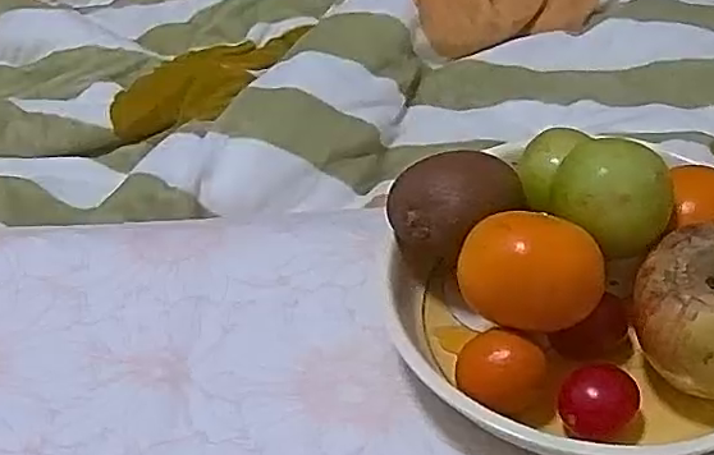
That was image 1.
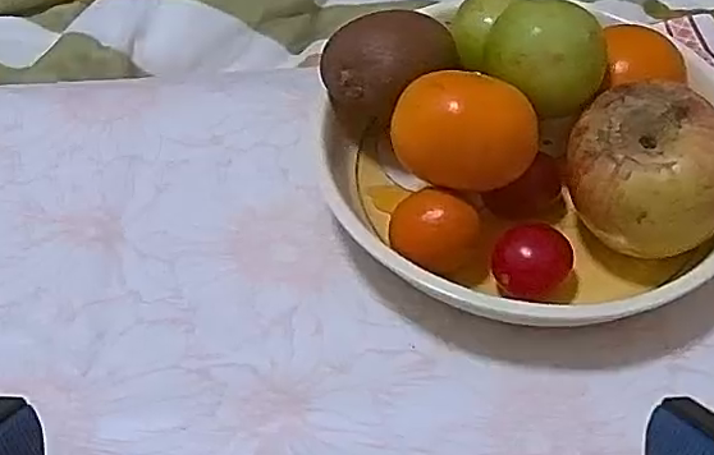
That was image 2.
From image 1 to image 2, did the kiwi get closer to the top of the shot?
yes

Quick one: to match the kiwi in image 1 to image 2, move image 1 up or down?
up

